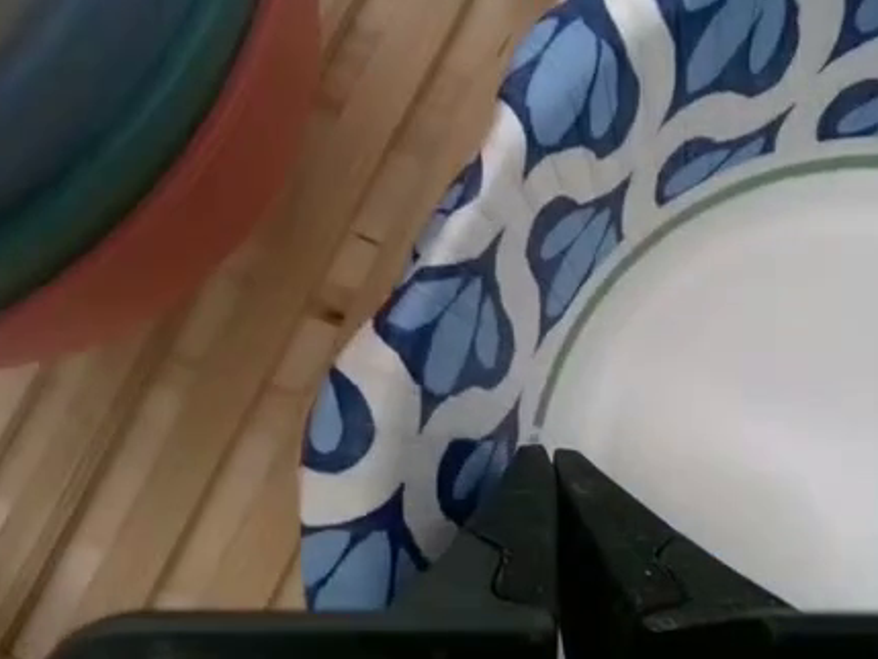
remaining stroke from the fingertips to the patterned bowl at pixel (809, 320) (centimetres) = 4
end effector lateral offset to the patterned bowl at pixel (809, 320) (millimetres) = 56 to the right
